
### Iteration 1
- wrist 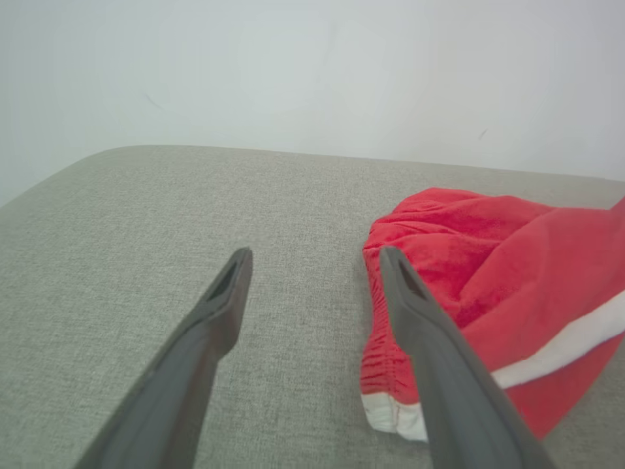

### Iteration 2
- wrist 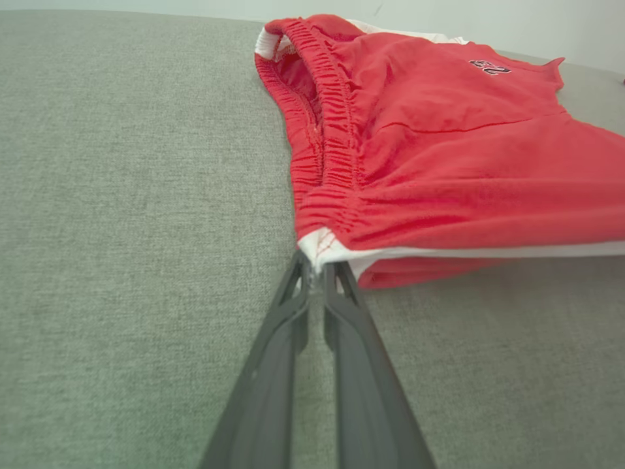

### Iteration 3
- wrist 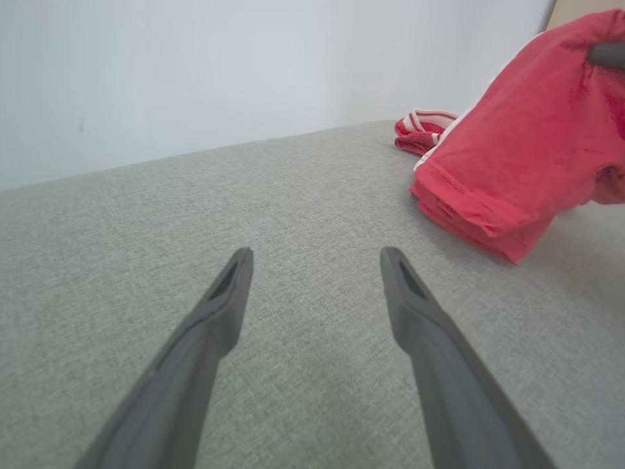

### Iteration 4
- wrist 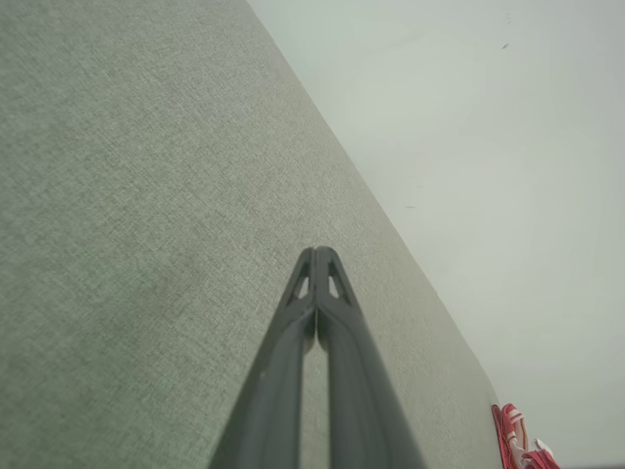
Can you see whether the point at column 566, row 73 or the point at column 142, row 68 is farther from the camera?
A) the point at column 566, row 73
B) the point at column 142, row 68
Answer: A) the point at column 566, row 73
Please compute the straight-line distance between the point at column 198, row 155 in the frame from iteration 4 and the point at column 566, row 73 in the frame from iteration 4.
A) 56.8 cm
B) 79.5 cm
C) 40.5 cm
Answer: A) 56.8 cm
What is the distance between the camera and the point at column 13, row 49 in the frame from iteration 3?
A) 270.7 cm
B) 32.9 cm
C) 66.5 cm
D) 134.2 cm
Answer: B) 32.9 cm
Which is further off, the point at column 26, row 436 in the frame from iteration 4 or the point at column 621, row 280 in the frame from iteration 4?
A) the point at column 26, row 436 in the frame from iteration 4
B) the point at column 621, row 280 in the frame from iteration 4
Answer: B) the point at column 621, row 280 in the frame from iteration 4
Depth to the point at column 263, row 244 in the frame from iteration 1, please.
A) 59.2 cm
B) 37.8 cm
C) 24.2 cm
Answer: C) 24.2 cm
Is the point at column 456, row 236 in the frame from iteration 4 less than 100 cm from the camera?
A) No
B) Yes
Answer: B) Yes
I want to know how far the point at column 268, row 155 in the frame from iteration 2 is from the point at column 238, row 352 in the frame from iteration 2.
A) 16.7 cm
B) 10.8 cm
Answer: B) 10.8 cm
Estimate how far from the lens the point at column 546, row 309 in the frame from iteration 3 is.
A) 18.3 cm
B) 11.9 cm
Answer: A) 18.3 cm
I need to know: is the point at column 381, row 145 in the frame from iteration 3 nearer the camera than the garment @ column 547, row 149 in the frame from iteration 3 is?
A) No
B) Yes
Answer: A) No
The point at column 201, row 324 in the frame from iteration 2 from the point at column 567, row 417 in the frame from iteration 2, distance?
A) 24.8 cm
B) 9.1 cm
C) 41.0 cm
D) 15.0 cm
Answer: D) 15.0 cm
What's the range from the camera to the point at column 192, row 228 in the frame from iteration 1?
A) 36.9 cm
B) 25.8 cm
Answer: B) 25.8 cm
